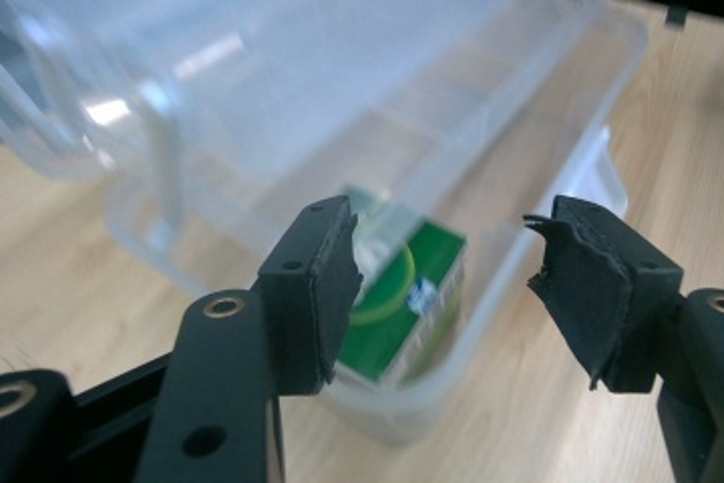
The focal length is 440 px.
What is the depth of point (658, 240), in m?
0.305
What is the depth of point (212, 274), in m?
0.288
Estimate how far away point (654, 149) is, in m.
0.357
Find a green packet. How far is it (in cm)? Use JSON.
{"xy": [405, 312], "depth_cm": 19.0}
